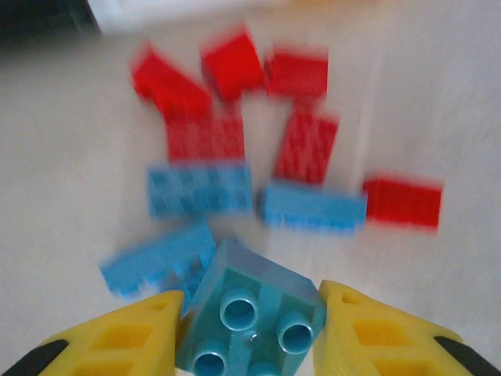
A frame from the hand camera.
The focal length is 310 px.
How wide does the hand have to open to take the red lego at <310, 133>?
Somewhere near 3.2 centimetres.

I'm curious how long the studs-up blue brick at <190, 189> is.
Estimated 6.2 centimetres.

Length of the studded blue lego at <294, 205> (longest side)?
Around 6.4 centimetres, longest side.

Tell me how wide the studded blue lego at <294, 205> is.
Around 2.6 centimetres, I'd say.

How much distance lies between the studded blue lego at <294, 205> and the red lego at <310, 133>, point to point?
5.0 centimetres

Would a 7 centimetres slot accommodate the studs-up blue brick at <190, 189> widthwise? (yes/no)
Yes.

